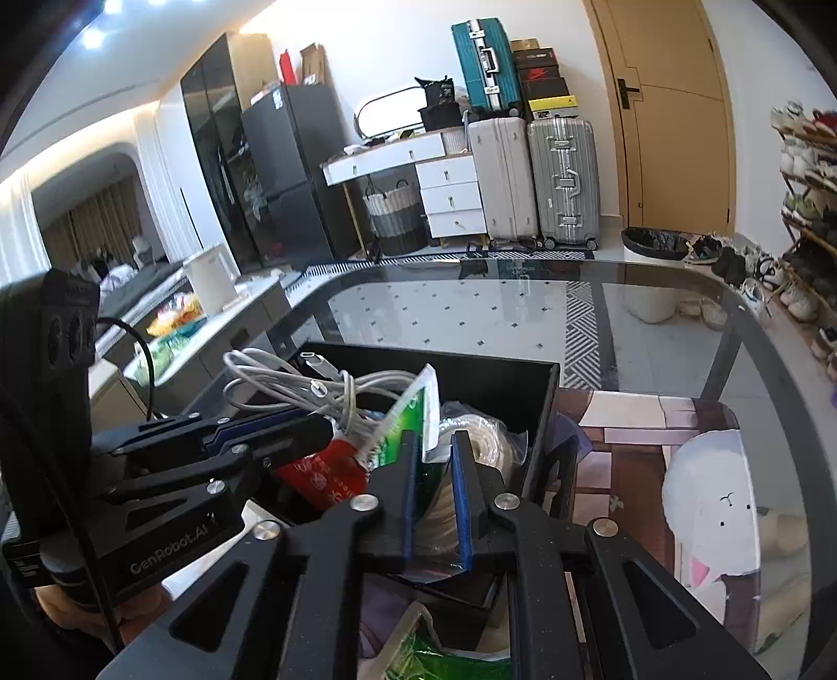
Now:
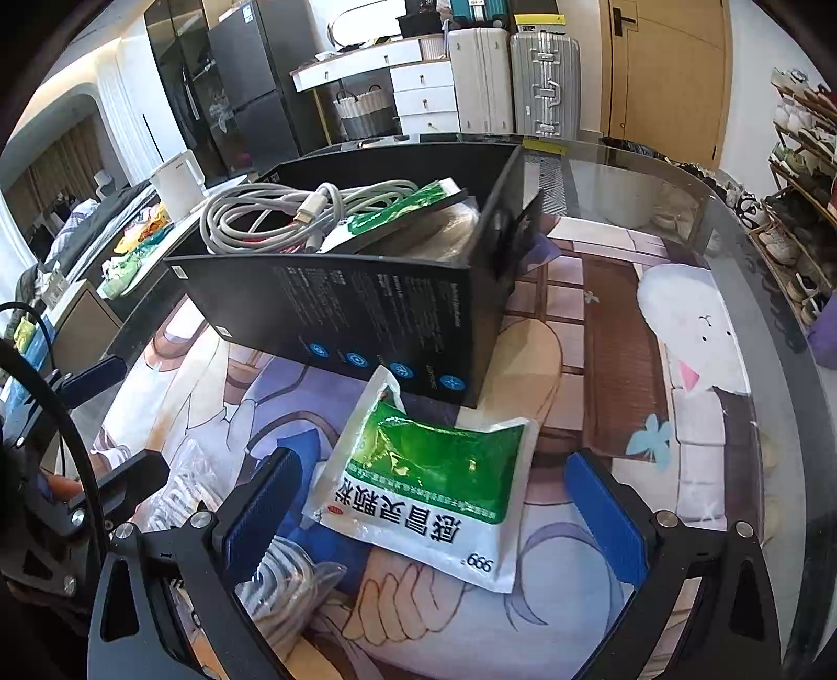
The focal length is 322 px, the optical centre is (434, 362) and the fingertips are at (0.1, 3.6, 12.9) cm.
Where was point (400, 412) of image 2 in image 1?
[433, 643]
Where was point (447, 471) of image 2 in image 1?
out of view
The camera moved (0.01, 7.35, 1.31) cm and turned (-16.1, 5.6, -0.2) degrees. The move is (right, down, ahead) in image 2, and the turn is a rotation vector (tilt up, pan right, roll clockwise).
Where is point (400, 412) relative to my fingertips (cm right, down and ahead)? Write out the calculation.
Same point in image 1: (433, 643)
Lens distortion: too large to triangulate
Depth by eye ≈ 12.0 cm
Right of the camera = (x − centre x) × depth / focal length = (400 − 434) × 12.0 / 322 = -1.3 cm
Down from the camera = (y − centre y) × depth / focal length = (412 − 362) × 12.0 / 322 = 1.9 cm
Offset = (right, down, depth) − fingertips = (-1.3, 1.9, 12.0) − (0.1, 3.6, 12.9) = (-1.4, -1.7, -0.9) cm
If I closed now, would that point be between the fingertips? no
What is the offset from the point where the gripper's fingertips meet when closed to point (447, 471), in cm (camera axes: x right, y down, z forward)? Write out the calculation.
Same point in image 1: out of view, so can't triangulate
Depth by eye ≈ 10.7 cm
Right of the camera ≈ 0.4 cm
Down from the camera ≈ 3.8 cm
Offset = (right, down, depth) − fingertips = (0.4, 3.8, 10.7) − (0.1, 3.6, 12.9) = (0.3, 0.2, -2.2) cm
If I closed now, would that point be between the fingertips? yes
